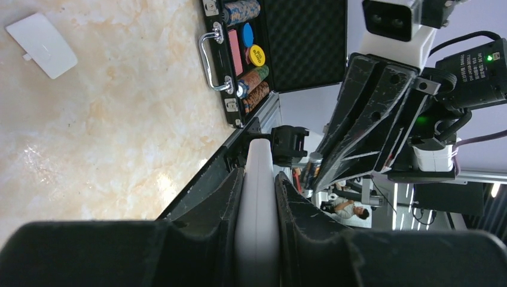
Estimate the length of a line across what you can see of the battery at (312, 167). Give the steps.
Real size: about 3.3 cm
Endpoints: (305, 189), (318, 152)
Apparent size = sqrt((318 - 305)^2 + (189 - 152)^2) = 39 px
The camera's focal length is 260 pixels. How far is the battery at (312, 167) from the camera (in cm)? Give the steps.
Distance = focal length * real size / apparent size = 260 * 3.3 / 39 = 22.0 cm
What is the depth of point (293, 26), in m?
0.645
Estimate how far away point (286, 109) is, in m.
0.908
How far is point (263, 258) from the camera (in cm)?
8.3
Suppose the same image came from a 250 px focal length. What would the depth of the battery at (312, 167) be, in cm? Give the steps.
Distance = focal length * real size / apparent size = 250 * 3.3 / 39 = 21.2 cm
